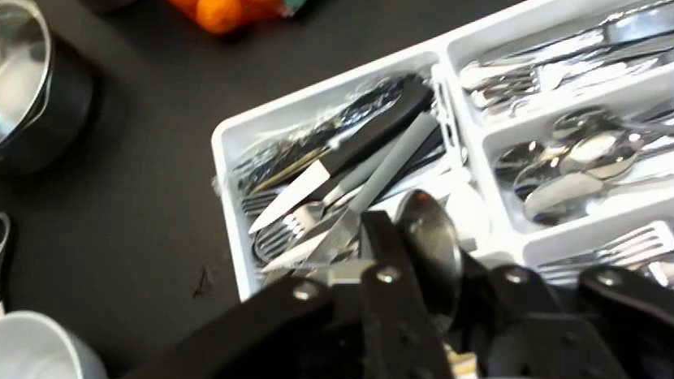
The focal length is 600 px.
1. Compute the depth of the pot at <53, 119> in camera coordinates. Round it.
The depth is 24 inches.
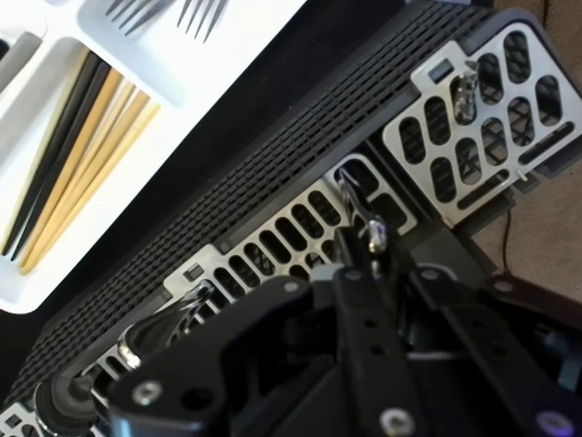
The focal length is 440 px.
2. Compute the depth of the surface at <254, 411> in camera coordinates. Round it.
The depth is 4 inches.
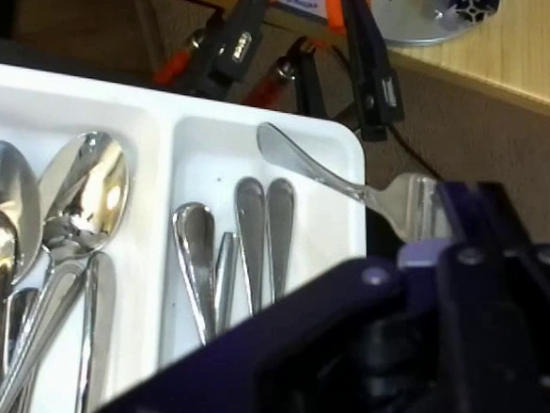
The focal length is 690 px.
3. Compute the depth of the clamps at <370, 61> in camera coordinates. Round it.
The depth is 16 inches.
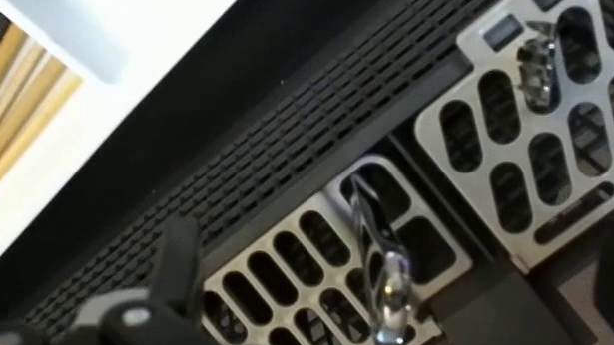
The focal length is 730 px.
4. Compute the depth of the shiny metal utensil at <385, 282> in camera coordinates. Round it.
The depth is 10 inches.
